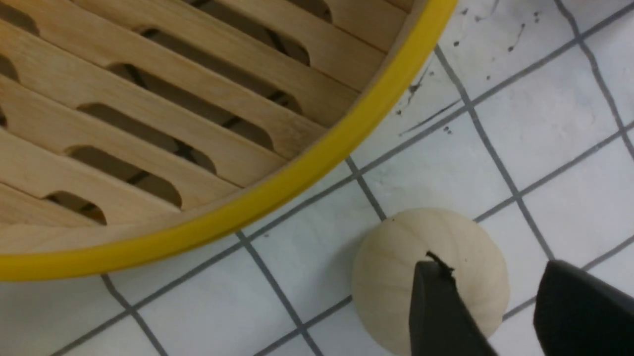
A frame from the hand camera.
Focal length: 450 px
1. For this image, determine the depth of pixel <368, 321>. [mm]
It's roughly 146 millimetres from the lens.
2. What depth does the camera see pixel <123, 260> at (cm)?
Around 9.6 centimetres.
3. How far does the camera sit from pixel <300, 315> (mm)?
168 millimetres or so.
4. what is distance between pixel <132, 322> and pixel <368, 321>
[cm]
approx 8.6 centimetres
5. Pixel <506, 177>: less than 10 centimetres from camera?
No.
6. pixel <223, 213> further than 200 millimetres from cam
No.
